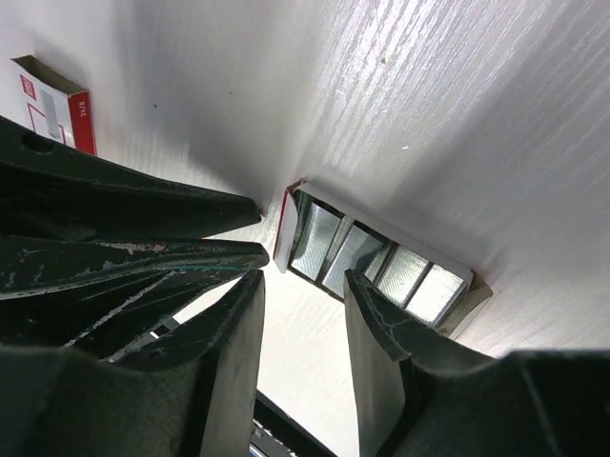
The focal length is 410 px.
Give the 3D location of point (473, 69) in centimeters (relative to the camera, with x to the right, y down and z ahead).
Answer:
(4.2, -4.0, 10.3)

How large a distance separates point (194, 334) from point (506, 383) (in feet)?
0.218

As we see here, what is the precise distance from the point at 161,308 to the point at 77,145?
4.12 inches

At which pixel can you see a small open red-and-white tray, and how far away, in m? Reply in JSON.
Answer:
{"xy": [288, 226], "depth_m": 0.157}

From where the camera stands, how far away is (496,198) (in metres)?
0.117

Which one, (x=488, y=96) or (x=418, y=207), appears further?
(x=418, y=207)

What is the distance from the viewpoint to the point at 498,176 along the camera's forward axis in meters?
0.114

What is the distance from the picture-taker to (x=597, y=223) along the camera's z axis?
106 millimetres

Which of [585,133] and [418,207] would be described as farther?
[418,207]

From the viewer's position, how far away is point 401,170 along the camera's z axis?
5.06 inches

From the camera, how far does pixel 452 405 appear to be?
4.8 cm

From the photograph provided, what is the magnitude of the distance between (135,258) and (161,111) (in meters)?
0.074

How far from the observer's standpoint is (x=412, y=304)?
148 mm

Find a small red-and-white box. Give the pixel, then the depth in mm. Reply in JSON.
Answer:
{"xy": [54, 104], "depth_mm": 194}

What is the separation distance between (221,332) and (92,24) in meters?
0.149

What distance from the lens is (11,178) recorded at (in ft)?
0.413

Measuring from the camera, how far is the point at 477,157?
114 mm

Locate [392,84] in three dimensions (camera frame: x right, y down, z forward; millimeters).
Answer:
(25, -41, 115)

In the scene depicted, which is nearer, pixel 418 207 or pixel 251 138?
pixel 418 207
